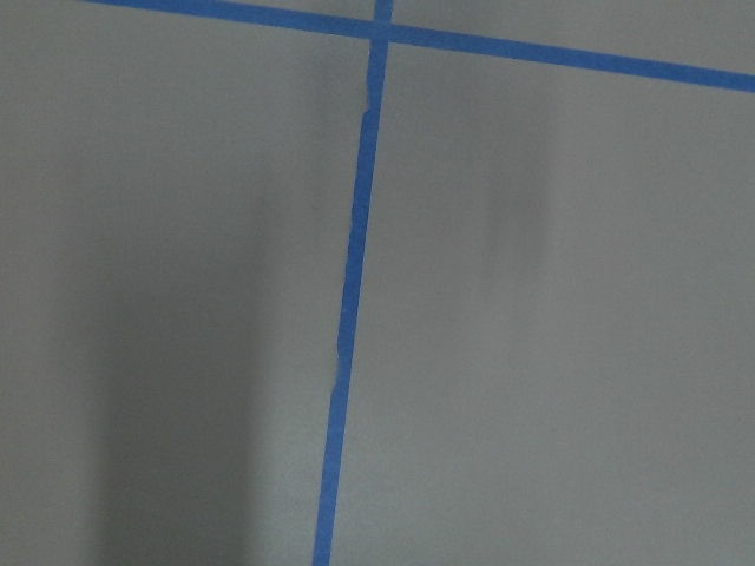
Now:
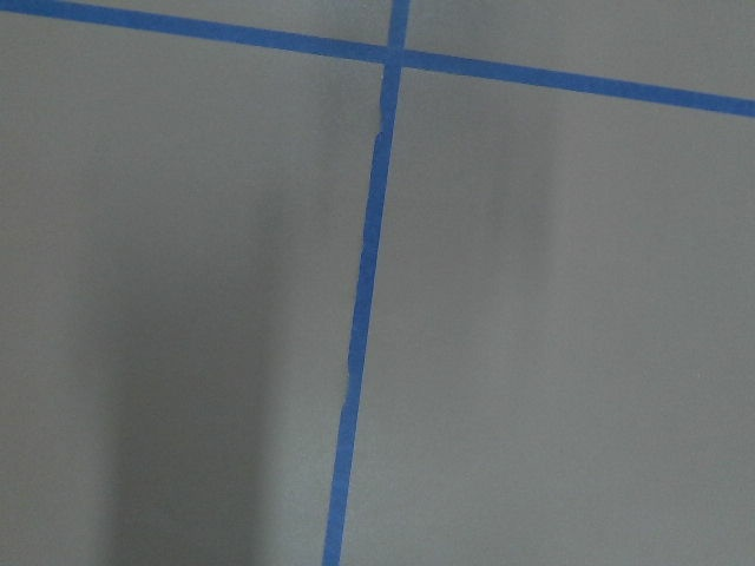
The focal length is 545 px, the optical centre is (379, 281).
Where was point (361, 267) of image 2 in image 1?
[350, 248]
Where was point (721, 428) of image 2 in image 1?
[713, 406]
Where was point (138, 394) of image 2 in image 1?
[125, 379]
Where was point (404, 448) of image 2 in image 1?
[395, 430]
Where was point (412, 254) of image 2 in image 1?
[401, 234]
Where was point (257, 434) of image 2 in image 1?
[247, 418]
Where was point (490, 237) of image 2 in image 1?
[480, 216]
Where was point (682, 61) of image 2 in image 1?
[675, 35]
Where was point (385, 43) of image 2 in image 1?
[371, 17]
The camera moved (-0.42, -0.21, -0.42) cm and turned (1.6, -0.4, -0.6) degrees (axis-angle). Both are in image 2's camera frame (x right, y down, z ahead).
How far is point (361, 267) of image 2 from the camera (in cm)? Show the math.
In image 1: (350, 248)
Lens distortion: small
Without the rotation = (350, 248) rotated by (-1.6, 0.4, 0.6) degrees = (354, 263)
Disparity in x = 354 - 361 = -7 px, too small to triangulate
Estimated depth ≈ 31.5 cm
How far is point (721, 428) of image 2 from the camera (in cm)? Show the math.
In image 1: (713, 406)
Lens distortion: small
Without the rotation = (713, 406) rotated by (-1.6, 0.4, 0.6) degrees = (719, 426)
Disparity in x = 719 - 721 = -2 px, too small to triangulate
Estimated depth ≈ 33.1 cm
